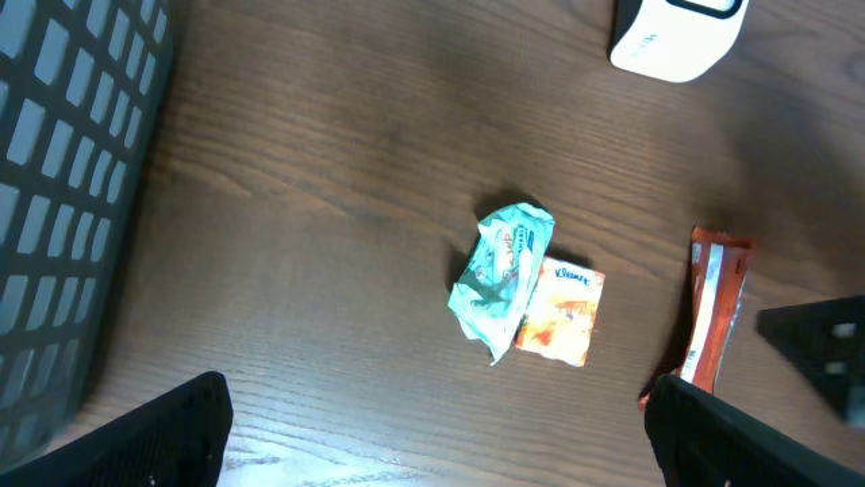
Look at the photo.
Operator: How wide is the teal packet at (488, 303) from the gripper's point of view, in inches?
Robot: roughly 1.9 inches
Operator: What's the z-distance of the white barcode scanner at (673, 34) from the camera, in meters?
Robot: I'd say 0.344 meters.
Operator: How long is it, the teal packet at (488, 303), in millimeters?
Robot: About 106 millimeters, I think.
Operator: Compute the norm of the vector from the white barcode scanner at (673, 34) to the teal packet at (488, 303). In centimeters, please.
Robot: It comes to 25.9 centimeters.
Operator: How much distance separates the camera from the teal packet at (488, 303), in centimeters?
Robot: Looks like 30.7 centimeters.
